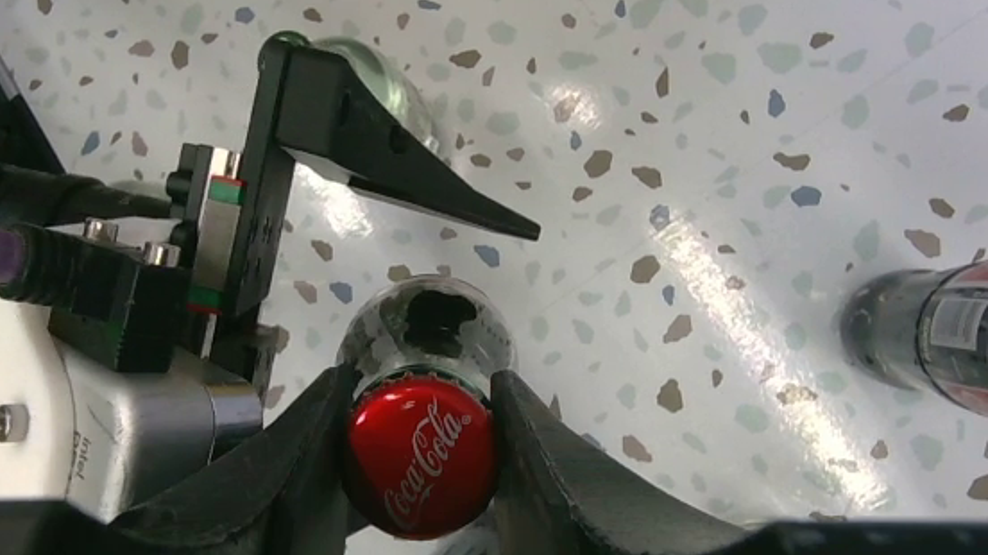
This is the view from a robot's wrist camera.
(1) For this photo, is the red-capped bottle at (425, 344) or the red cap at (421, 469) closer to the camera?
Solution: the red cap
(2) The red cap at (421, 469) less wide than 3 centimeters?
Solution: yes
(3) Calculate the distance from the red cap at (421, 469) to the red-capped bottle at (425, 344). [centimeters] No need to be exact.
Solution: 5 centimeters
